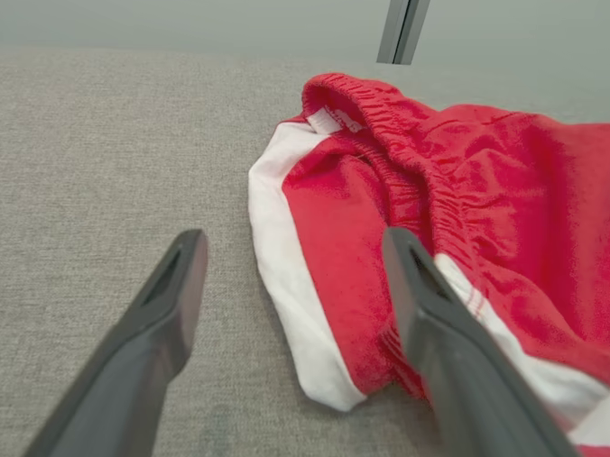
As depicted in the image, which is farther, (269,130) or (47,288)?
(269,130)

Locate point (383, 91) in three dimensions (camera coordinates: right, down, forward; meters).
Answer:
(0.041, -0.072, 0.228)

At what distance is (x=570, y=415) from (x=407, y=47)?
0.648m

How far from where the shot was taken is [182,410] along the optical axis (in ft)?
0.503

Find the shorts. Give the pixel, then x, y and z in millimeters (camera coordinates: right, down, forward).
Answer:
(540, 243), at (90, 6, 171)

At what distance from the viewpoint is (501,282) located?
148 mm

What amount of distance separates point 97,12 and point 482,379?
2.171 ft

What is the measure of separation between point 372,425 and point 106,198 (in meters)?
0.156

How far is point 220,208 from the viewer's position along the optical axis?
8.59 inches

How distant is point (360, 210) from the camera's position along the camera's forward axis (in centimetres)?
19.4

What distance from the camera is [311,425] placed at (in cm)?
15.6

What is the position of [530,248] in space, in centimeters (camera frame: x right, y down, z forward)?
(8.6, 0.8, 17.1)

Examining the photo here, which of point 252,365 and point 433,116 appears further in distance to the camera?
point 433,116

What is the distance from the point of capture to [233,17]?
0.597 meters

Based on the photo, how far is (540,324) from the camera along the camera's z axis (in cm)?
13.6

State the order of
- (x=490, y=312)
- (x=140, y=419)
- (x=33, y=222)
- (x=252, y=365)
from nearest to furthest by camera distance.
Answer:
(x=140, y=419)
(x=490, y=312)
(x=252, y=365)
(x=33, y=222)

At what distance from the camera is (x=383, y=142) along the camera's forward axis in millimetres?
206

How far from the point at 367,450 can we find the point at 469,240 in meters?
0.078
